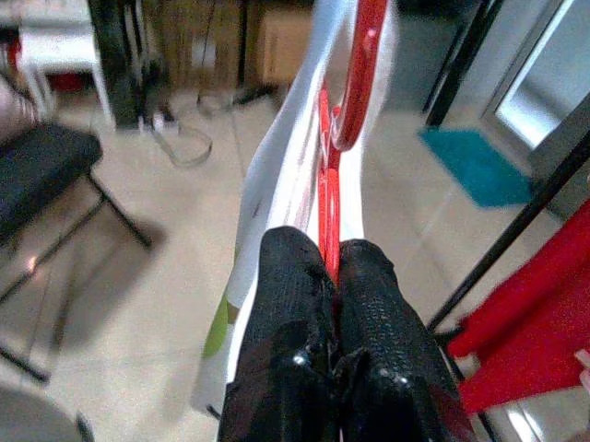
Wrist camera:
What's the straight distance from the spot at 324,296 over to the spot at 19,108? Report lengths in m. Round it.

1.04 m.

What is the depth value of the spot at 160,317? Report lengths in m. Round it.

0.94 m.

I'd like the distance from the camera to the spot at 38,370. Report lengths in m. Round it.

0.83 m.

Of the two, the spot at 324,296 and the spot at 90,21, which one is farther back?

The spot at 90,21.

